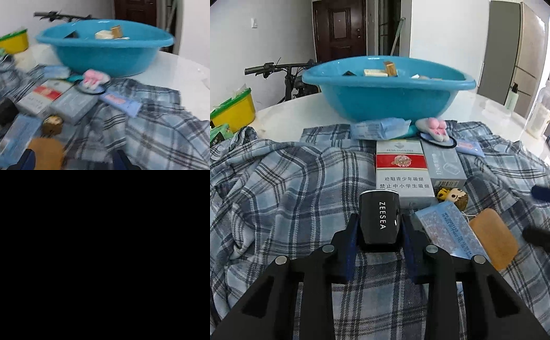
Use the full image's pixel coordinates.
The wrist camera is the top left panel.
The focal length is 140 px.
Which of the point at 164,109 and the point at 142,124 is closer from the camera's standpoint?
the point at 142,124

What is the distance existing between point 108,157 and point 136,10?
4.208 metres

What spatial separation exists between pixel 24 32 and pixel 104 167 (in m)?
0.604

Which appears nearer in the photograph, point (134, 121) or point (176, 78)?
point (134, 121)

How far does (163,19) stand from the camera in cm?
278.9

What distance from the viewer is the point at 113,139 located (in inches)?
6.88

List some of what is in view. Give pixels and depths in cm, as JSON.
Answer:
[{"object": "white table", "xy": [190, 75], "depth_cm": 36.1}]

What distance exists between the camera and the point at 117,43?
216mm

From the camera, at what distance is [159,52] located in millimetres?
498

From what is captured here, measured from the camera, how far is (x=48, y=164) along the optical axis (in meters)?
0.122

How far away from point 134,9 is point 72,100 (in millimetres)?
4132

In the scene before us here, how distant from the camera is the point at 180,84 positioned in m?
0.311

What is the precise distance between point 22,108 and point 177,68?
405 mm

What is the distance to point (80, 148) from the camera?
0.495ft

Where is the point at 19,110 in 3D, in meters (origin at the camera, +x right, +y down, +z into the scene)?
(-0.140, 0.037, 0.203)

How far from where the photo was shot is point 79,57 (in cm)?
26.2

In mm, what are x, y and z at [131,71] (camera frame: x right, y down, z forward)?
(57, -30, 300)

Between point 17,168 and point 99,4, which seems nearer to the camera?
point 17,168
